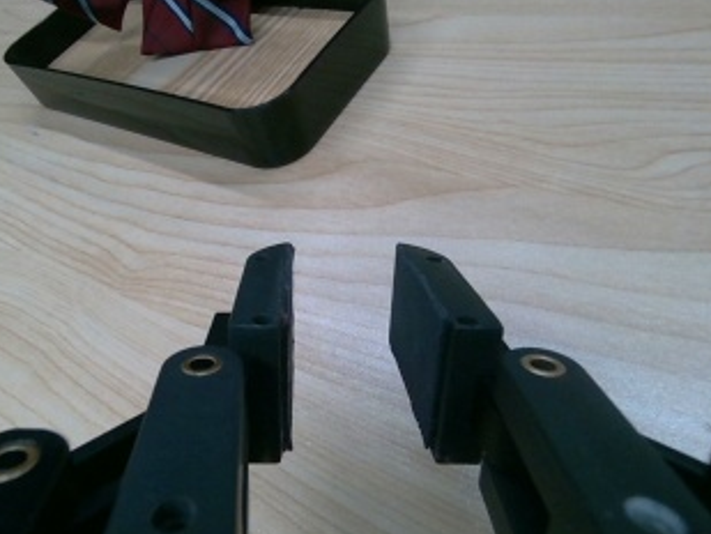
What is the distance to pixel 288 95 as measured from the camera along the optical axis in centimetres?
17.7

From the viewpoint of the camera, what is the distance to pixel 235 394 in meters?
0.063

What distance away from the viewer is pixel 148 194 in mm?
208

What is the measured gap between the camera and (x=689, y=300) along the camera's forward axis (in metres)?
0.140

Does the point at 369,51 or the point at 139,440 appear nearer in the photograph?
the point at 139,440

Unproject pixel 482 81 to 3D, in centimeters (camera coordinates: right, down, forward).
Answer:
(5.0, -7.4, 20.6)

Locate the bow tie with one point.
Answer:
(162, 17)

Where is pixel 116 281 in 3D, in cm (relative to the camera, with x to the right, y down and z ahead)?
(-9.2, 0.6, 18.3)

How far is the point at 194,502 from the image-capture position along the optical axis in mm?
47

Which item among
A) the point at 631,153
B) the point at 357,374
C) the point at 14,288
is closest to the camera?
the point at 357,374

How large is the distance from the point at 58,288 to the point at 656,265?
205 mm

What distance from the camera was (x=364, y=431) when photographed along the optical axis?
13.5cm

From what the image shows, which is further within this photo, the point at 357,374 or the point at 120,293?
the point at 120,293

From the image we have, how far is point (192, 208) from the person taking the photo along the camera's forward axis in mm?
198

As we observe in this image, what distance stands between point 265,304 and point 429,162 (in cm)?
12.3

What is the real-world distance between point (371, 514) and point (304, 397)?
0.036 metres

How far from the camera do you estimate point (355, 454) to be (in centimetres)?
13.2

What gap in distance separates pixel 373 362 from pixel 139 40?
23.8cm
